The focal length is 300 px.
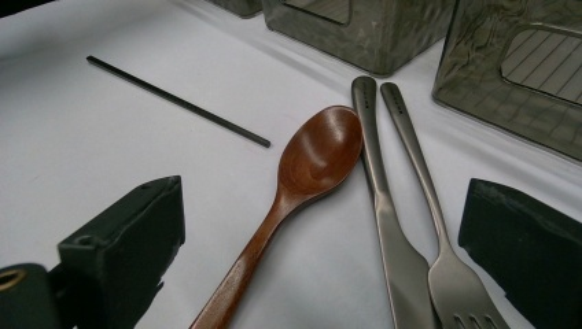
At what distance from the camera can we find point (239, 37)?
297 mm

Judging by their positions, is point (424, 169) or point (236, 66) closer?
point (424, 169)

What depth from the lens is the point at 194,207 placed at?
169 millimetres

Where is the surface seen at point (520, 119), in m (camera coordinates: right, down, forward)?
(0.128, -0.025, 0.164)

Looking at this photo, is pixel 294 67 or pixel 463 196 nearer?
pixel 463 196

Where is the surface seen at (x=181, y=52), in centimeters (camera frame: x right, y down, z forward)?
(-10.7, -11.0, 29.3)

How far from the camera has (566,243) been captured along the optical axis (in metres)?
0.060

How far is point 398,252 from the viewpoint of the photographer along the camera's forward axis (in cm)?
13.4

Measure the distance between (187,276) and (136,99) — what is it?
0.565ft

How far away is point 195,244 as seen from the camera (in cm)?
15.3

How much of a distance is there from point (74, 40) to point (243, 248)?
1.180 feet

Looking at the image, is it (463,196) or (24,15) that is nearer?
(463,196)

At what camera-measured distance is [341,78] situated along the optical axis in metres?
0.230

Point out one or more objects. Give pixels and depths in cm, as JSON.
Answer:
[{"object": "spoon", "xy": [316, 161], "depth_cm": 16.3}]

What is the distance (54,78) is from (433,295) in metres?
0.368

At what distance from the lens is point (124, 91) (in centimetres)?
26.1

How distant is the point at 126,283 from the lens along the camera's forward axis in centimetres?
6.0

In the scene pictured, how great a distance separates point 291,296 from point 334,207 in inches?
1.95
